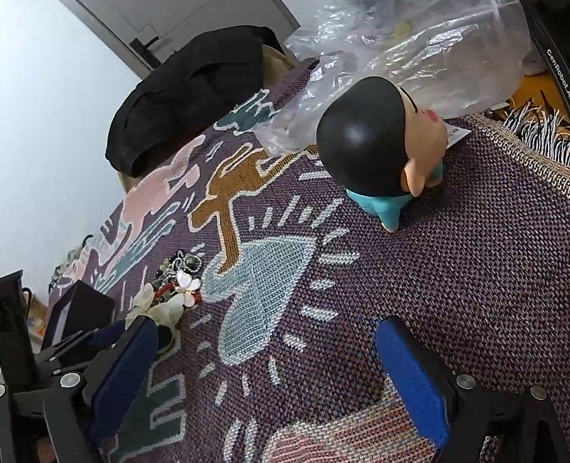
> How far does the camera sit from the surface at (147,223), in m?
0.427 m
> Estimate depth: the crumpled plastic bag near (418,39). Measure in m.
0.142 m
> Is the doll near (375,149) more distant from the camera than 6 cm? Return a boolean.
true
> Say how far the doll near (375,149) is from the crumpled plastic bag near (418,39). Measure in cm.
9.5 cm
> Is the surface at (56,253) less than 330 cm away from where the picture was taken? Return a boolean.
true
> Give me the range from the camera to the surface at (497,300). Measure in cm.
11.5 cm
